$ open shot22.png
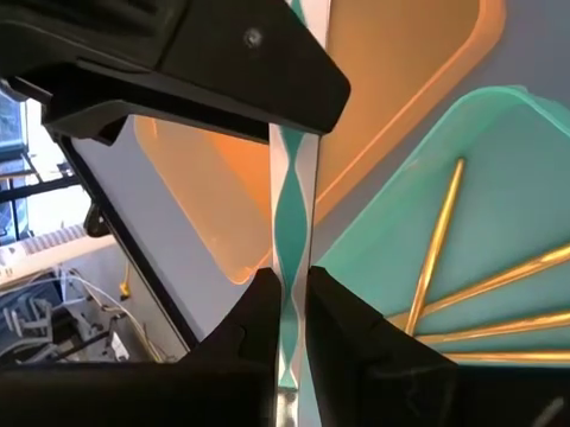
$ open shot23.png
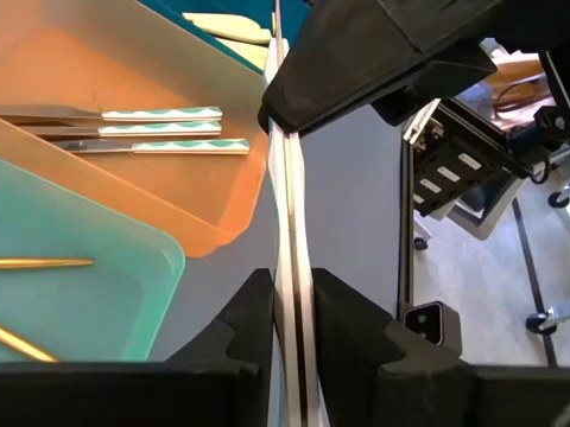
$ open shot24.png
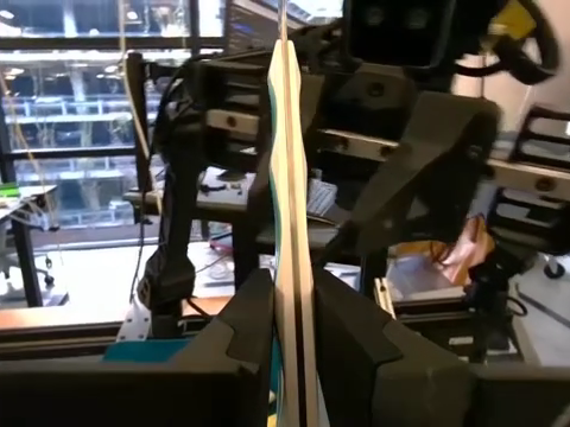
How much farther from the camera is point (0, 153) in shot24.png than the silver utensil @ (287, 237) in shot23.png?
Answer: 107.6 in
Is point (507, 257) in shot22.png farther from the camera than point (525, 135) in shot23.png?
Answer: nope
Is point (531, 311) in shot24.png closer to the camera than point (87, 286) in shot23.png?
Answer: nope
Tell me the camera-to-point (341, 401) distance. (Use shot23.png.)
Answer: ~3.0 in
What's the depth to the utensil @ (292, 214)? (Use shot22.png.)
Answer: ~3.5 in
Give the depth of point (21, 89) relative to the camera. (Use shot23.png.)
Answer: ~12.0 in
